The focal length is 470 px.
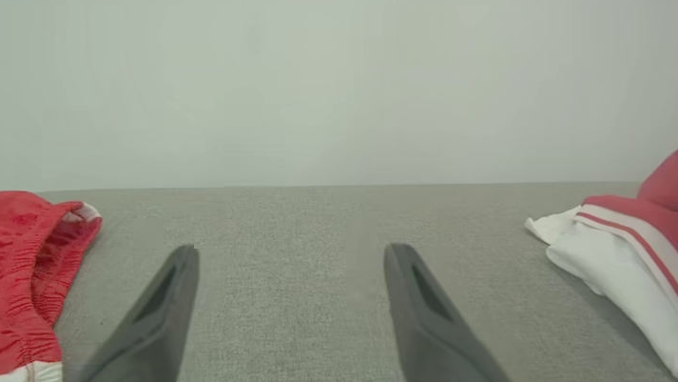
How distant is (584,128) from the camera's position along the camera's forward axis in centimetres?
71.4

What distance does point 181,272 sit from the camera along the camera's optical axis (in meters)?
0.094

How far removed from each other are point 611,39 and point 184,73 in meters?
0.568

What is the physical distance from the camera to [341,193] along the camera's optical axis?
47.4 cm

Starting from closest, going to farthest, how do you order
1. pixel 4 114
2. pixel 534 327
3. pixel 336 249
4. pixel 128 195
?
pixel 534 327 → pixel 336 249 → pixel 128 195 → pixel 4 114

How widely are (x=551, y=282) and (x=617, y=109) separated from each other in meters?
0.487

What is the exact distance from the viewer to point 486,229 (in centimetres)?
40.3

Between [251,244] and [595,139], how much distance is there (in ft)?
1.912

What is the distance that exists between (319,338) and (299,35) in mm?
446

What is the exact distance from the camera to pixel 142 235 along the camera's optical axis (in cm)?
37.2

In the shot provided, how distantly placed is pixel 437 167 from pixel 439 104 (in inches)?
3.58

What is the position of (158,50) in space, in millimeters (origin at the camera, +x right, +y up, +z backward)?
(-230, 180, -586)

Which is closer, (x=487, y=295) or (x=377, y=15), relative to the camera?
(x=487, y=295)

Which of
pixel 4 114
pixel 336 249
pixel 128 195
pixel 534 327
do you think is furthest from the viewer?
pixel 4 114

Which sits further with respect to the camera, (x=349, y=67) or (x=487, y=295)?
(x=349, y=67)

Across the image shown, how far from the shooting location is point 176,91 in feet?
1.994

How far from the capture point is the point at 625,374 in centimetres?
25.5

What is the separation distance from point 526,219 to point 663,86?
1.456 ft

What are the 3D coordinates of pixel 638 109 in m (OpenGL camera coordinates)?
(0.426, 0.115, -0.714)

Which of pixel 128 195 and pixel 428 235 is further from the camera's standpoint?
pixel 128 195

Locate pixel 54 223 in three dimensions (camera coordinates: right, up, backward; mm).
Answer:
(-215, -23, -325)

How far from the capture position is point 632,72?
69.2cm

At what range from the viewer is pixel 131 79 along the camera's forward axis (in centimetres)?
59.2
